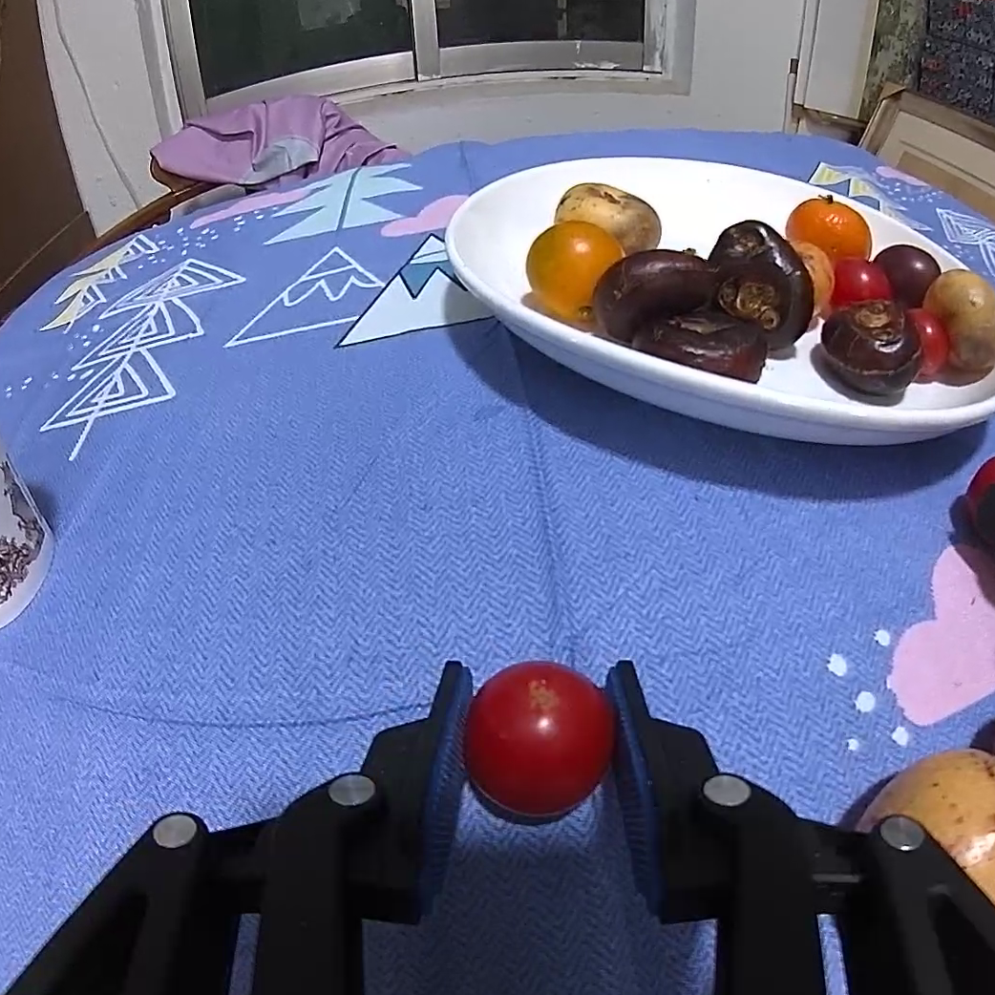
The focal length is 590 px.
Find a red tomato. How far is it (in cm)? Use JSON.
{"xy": [537, 724], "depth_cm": 10.1}
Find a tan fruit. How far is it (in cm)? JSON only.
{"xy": [966, 797], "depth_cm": 7.9}
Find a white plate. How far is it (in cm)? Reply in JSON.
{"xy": [696, 198], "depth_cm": 29.2}
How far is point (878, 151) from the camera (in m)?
1.057
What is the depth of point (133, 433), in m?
0.200
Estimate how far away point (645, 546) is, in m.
0.157
